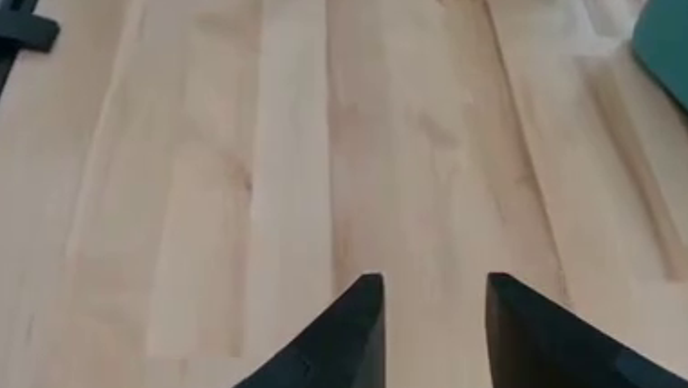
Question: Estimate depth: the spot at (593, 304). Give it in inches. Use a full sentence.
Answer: From the viewpoint of this photo, the spot at (593, 304) is 13.1 in away.

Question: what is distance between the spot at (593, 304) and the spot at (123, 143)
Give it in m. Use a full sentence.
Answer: In the real scene, the spot at (593, 304) and the spot at (123, 143) are separated by 0.292 m, point to point.

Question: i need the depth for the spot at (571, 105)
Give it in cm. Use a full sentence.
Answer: The camera is separated from the spot at (571, 105) by 42.7 cm.

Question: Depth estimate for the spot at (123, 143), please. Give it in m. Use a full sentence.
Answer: The range from the camera to the spot at (123, 143) is 0.354 m.

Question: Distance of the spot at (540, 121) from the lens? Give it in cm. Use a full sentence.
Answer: Relative to the camera, the spot at (540, 121) sits at a depth of 41.3 cm.

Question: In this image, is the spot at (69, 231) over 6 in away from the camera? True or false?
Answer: True.

